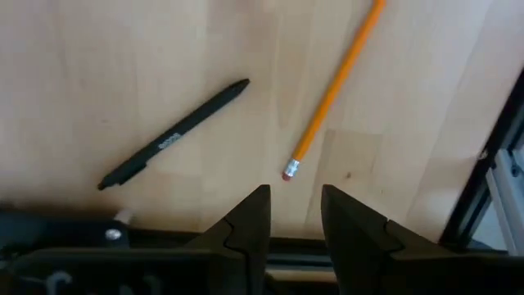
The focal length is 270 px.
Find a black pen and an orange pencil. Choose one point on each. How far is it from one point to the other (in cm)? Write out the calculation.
Black pen: pixel (135, 164), depth ~ 19.8 cm
Orange pencil: pixel (361, 38), depth ~ 17.9 cm
Difference across the image ~ 18.5 cm
Depth difference = 19.8 - 17.9 = 1.9 cm
Distance = sqrt(difference across the image**2 + depth difference**2) = sqrt(18.5**2 + 1.9**2) = 18.6 cm
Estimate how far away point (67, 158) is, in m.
0.199
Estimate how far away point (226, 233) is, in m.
0.064
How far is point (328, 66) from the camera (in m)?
0.188
